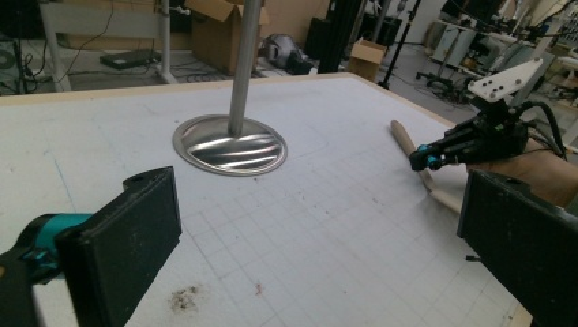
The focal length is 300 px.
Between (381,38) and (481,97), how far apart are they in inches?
139.49

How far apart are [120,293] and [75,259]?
0.014 m

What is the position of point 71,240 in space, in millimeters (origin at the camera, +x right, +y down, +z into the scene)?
(-40, 14, 54)

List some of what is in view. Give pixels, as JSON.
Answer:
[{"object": "handle", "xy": [411, 145]}]

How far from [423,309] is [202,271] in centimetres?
18.8

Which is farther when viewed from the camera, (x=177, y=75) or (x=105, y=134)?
(x=177, y=75)

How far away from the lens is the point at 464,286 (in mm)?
281

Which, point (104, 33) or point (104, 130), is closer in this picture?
point (104, 130)

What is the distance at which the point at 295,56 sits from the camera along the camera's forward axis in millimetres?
2468

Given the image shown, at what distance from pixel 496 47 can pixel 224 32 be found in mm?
3258

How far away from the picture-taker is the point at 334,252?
0.280m

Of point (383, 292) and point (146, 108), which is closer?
point (383, 292)

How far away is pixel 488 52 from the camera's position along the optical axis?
11.484 feet

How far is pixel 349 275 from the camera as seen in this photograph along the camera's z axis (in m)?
0.262

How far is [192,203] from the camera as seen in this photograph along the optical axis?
0.961 feet

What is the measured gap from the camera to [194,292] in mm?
220

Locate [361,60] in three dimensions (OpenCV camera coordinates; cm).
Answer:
(64.9, -92.0, 263.9)

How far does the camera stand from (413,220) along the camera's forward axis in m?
0.347
